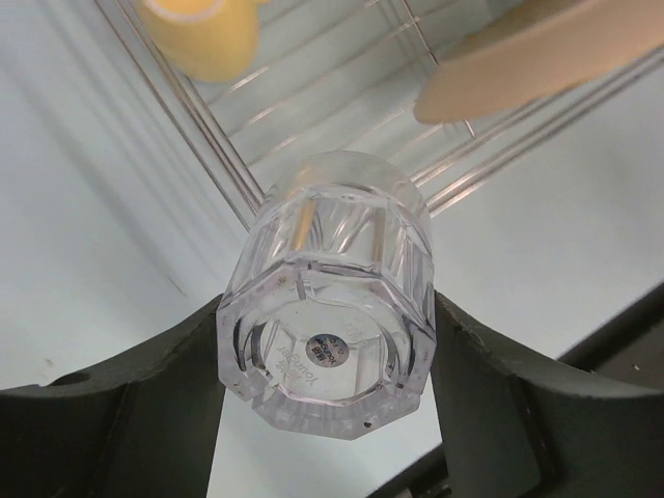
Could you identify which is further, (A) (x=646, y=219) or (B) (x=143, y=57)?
(A) (x=646, y=219)

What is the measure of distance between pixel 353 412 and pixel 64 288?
352 mm

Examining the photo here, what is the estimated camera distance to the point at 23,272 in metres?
0.362

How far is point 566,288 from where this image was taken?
1.459 ft

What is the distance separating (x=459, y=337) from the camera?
9.7cm

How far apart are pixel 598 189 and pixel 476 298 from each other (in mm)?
174

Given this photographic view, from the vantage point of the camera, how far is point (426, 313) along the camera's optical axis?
4.67 inches

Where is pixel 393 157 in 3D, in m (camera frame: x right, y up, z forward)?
(0.056, 0.092, 0.390)

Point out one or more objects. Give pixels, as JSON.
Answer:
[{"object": "small clear glass", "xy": [327, 301]}]

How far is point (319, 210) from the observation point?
136mm

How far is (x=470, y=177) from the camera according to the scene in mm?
405

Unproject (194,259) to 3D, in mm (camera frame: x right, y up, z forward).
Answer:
(-133, -7, 381)

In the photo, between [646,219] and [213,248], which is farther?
[646,219]

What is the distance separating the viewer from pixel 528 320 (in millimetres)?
445

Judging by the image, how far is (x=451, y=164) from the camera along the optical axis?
15.67 inches

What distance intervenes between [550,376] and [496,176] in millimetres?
375

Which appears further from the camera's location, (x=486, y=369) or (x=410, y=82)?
(x=410, y=82)

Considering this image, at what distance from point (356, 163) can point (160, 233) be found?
0.262m
